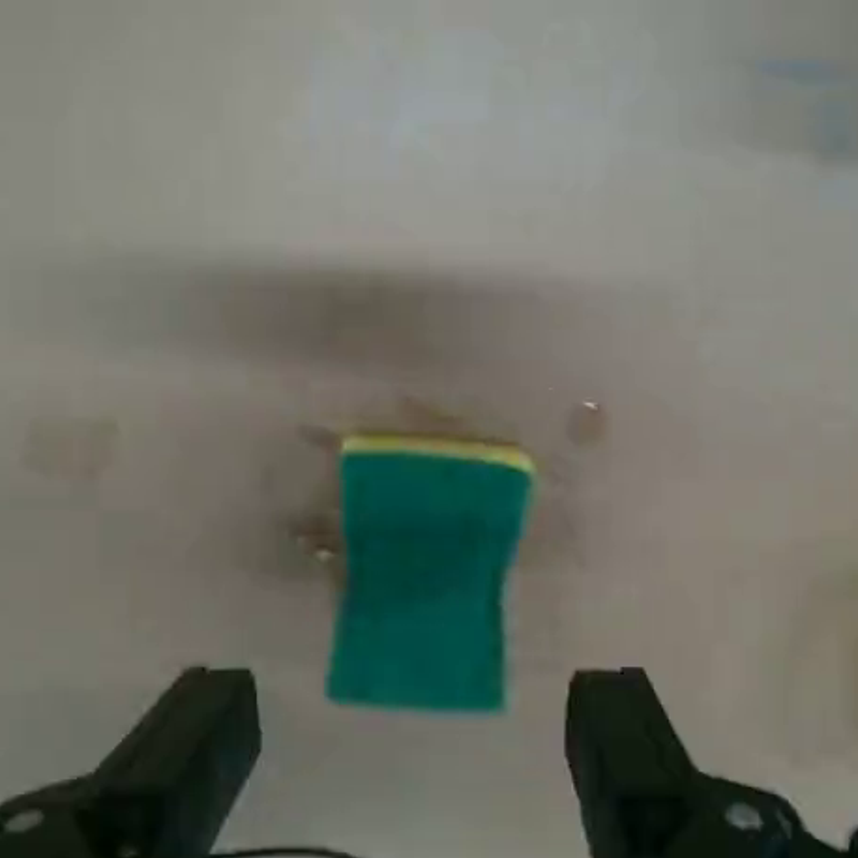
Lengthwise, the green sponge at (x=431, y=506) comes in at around 10.3 centimeters.
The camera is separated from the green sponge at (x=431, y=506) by 26.6 centimeters.
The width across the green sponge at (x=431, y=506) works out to 5.9 centimeters.
